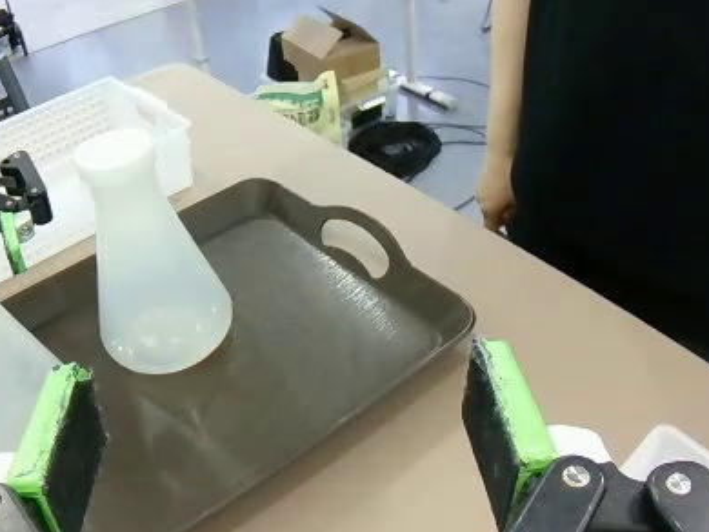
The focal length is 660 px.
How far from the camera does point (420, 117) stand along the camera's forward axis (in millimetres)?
2699

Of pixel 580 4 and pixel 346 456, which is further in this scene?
pixel 580 4

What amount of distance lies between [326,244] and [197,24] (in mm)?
1796

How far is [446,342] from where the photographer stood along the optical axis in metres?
0.474

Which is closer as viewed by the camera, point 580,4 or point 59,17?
point 580,4

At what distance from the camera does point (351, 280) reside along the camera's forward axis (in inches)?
21.45

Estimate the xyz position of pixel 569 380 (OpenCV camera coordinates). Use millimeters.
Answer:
(156, 83, 453)

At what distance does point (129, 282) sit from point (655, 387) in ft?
1.241

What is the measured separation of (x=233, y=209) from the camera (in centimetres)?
61.2

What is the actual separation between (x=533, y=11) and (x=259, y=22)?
3567 mm

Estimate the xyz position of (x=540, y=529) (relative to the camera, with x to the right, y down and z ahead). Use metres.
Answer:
(0.027, 0.038, 0.087)

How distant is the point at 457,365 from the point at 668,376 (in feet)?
0.526

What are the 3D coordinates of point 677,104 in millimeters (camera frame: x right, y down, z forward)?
(248, -117, 450)

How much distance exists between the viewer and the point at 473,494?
1.280 ft

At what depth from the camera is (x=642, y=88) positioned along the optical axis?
462 millimetres

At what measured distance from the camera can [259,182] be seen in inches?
24.61

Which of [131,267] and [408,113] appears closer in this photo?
[131,267]

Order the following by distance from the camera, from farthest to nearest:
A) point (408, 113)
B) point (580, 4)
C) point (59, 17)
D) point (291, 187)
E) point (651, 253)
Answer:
point (59, 17) > point (408, 113) > point (291, 187) > point (651, 253) > point (580, 4)

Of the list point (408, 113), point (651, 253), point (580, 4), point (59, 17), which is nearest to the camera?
point (580, 4)

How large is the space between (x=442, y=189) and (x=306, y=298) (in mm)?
1786

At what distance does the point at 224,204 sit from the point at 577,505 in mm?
548

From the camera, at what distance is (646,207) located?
51.5 cm

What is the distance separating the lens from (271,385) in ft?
1.522
